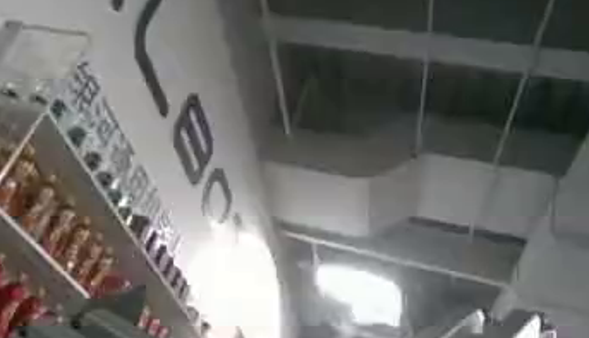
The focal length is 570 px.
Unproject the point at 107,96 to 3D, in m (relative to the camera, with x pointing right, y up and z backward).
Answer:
(-0.960, 0.369, -2.839)

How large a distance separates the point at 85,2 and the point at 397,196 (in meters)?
3.748

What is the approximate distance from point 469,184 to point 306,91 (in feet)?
6.114

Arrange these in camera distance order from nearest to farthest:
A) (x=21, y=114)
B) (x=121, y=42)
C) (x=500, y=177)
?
(x=21, y=114) → (x=121, y=42) → (x=500, y=177)

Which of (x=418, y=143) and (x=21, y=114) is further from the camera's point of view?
(x=418, y=143)

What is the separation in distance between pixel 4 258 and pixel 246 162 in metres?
3.506

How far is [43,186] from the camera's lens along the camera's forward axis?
196.0 centimetres

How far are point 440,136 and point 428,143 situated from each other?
0.123 metres

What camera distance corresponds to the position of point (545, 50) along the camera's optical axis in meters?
3.504

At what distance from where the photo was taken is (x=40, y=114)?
1.736 metres

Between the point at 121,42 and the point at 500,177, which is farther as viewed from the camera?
the point at 500,177

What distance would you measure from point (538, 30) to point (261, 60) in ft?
7.998

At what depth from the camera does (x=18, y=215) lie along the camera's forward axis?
1858mm

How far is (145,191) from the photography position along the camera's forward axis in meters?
3.470

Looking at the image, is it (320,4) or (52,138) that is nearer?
(52,138)

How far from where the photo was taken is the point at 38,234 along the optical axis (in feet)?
6.479

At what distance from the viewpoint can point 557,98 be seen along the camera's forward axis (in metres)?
4.465

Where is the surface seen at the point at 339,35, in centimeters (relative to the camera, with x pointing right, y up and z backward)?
(31.9, 98.1, -419.1)

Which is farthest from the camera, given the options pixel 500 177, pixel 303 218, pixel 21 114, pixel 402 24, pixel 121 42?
pixel 303 218

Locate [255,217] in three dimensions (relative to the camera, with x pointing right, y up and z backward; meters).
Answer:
(-0.429, -0.505, -6.032)

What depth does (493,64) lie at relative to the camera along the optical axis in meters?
3.790

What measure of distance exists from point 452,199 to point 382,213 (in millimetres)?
675

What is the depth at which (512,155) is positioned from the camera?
4.721m
